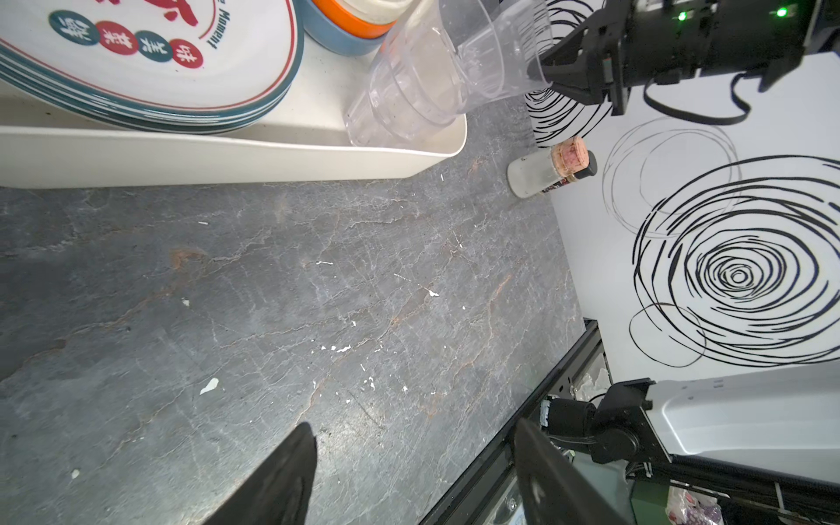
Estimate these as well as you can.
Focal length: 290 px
How should I move, left or right, to get my gripper in line with the orange bowl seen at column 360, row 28? -> left
How far away does the orange bowl sit from the point where this was shot? Use cm. Number only. -> 26.3
